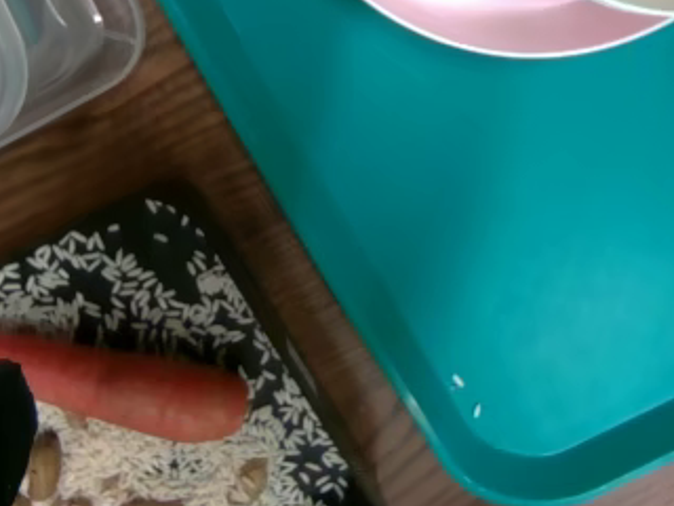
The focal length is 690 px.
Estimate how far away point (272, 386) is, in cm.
27.3
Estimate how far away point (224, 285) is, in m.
0.263
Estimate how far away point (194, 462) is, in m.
0.282
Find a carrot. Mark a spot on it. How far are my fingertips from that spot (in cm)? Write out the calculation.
Where the fingertips would meet: at (353, 397), depth: about 9.5 cm
Carrot: at (177, 399), depth: about 24.5 cm
Forward = object depth - fingertip depth = 24.5 - 9.5 = 15.0 cm
Right of the fingertips: about -6.5 cm
Down from the fingertips: about 5.4 cm
Distance = sqrt(forward^2 + right^2 + down^2) = sqrt(15.0^2 + (-6.5)^2 + 5.4^2) = 17.2 cm
